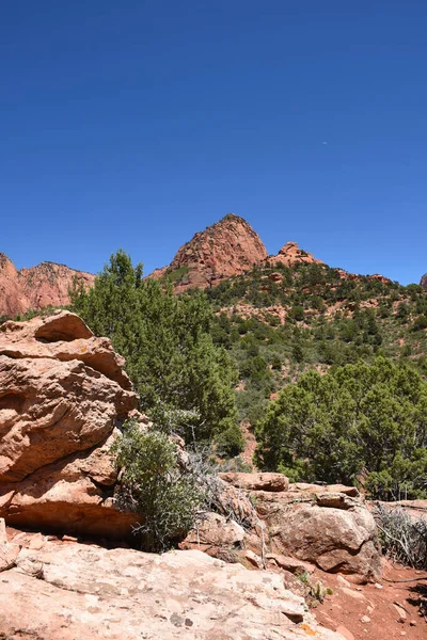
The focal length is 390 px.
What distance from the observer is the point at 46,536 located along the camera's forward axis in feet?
14.9

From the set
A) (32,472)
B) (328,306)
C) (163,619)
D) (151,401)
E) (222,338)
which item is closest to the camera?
(163,619)

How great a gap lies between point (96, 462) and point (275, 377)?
24.2 metres

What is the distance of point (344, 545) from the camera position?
580 cm

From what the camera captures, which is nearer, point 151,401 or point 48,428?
point 48,428

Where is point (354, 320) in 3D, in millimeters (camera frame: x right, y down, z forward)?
(14581, 55, 40625)

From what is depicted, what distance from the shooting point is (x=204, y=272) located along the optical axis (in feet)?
260

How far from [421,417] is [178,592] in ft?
34.3

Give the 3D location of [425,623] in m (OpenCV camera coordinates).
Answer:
(2.57, 3.68, 4.77)

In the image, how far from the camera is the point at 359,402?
1264cm

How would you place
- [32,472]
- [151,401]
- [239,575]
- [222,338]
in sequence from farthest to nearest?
[222,338] > [151,401] > [32,472] > [239,575]

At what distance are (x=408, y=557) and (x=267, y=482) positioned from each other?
8.56 ft

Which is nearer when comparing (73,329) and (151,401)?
(73,329)

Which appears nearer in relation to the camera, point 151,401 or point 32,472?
point 32,472

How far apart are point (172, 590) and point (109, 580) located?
1.86ft

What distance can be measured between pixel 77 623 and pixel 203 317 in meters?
9.99

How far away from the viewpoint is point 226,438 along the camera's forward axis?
56.6ft

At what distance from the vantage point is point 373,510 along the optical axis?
7594 millimetres

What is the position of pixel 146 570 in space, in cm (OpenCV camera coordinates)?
(-65, 244, 385)

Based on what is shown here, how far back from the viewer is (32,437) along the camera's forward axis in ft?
14.9

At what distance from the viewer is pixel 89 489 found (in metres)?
4.66

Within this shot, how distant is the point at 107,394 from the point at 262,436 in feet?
32.0

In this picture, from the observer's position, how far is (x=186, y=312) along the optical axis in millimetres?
12297
